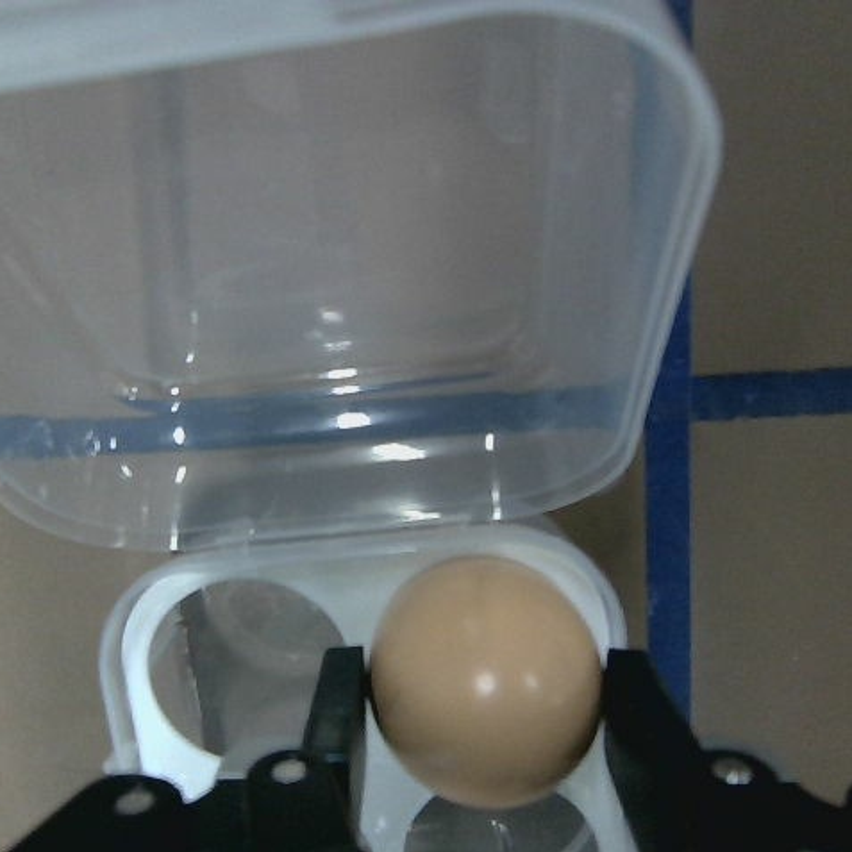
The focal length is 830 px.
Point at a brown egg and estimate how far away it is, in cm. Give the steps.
Position in the image: (484, 656)
Edge pixels: (469, 804), (500, 558)
Size in pixels = √((500 - 469)² + (804 - 558)²) = 248 px
True size ≈ 4.1 cm
Distance from the camera = focal length × true size / size in pixels = 830 × 4.1 / 248 = 13.7 cm
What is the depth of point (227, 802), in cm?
10.4
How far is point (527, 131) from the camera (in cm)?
16.9
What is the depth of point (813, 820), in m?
0.099
